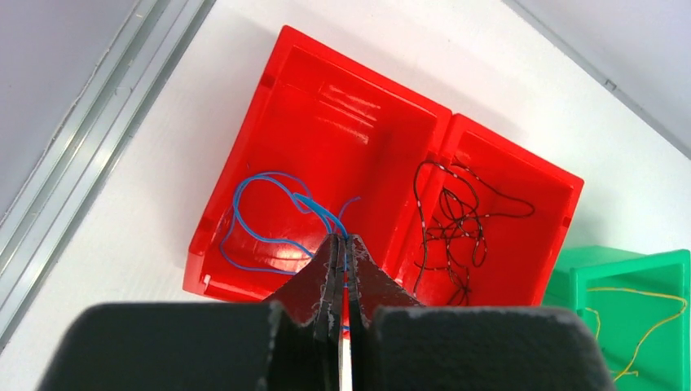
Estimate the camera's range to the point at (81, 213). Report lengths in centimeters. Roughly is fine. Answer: 25 centimeters
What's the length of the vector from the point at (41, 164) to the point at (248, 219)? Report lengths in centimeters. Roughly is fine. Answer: 16 centimeters
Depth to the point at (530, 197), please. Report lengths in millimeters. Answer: 284 millimeters
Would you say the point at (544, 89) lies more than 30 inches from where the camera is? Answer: no
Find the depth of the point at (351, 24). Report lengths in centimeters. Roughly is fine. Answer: 29 centimeters
